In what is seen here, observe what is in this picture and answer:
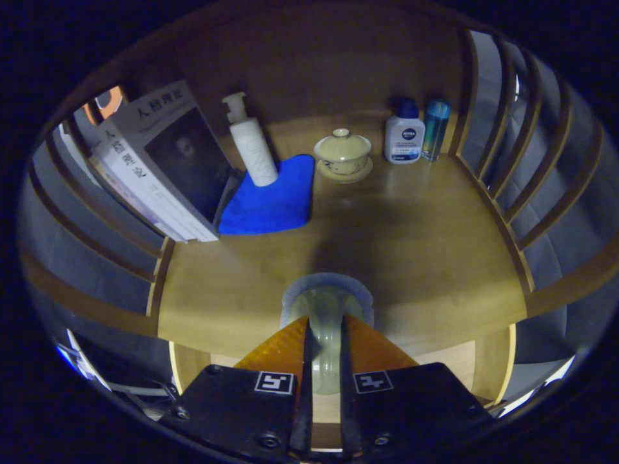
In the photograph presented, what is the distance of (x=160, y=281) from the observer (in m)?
0.26

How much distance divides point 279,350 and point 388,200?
0.823ft

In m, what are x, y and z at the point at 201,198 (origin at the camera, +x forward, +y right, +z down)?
(0.263, -0.155, -0.054)

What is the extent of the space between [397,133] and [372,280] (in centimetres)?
23.1

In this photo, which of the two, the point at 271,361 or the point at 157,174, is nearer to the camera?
the point at 271,361

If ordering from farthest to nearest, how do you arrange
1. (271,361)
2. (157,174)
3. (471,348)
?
(471,348)
(157,174)
(271,361)

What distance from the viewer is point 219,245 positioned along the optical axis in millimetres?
285

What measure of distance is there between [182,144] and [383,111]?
0.29 m

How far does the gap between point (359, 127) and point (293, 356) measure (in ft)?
1.08

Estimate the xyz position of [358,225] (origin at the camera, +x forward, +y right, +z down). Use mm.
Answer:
(255, 61, -10)

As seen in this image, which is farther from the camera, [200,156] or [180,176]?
[200,156]

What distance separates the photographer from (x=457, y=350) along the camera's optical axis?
20.9 centimetres

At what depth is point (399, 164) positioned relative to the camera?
1.000 ft

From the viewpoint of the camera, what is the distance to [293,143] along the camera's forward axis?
0.31 metres

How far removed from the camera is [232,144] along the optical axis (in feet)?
0.99

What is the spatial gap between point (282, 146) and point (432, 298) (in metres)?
0.33

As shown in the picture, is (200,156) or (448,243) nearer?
(448,243)

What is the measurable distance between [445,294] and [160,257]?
407 millimetres

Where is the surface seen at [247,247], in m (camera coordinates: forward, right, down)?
(0.271, -0.083, 0.024)

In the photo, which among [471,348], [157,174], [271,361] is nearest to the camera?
[271,361]

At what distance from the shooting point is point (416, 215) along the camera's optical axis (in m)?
0.24

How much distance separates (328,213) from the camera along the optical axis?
0.28 metres

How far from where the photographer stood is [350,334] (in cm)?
9.9
